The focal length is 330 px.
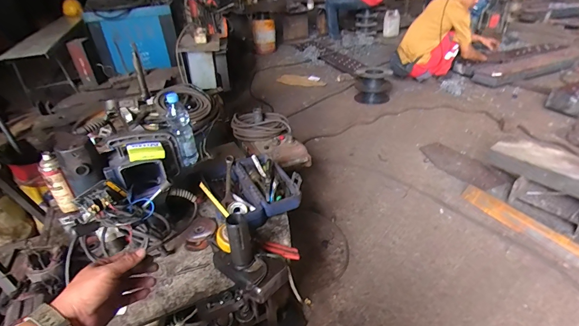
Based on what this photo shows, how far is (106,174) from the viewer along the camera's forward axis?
0.72m

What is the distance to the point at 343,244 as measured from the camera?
1.23 m

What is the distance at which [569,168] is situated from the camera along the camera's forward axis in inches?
48.17

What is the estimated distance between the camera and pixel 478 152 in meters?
1.66

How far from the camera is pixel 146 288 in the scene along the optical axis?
1.763ft

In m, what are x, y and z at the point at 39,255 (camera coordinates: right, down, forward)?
(-0.569, 0.210, 0.751)

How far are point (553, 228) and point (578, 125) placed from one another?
0.98 metres

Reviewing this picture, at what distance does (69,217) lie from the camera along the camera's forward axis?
3.080ft

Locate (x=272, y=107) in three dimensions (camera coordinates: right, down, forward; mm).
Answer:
(-118, -381, 2271)

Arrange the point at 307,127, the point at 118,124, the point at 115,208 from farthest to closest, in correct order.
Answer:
the point at 307,127 > the point at 118,124 > the point at 115,208

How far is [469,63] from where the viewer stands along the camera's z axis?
243.6 cm

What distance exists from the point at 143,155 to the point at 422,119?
1749mm

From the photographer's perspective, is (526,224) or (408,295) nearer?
(408,295)

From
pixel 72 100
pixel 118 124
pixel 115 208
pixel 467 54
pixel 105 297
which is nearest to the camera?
pixel 105 297

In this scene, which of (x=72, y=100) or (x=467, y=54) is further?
(x=467, y=54)

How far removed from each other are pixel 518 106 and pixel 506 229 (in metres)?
1.18

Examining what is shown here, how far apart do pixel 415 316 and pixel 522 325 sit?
29.6 centimetres

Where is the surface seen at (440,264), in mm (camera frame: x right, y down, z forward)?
(519, 350, 1133)

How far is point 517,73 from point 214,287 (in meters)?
2.52

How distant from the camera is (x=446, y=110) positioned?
2.08m

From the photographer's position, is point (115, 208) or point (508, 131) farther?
point (508, 131)

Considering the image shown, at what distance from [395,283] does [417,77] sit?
70.56 inches

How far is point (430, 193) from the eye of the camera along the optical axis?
1430 millimetres
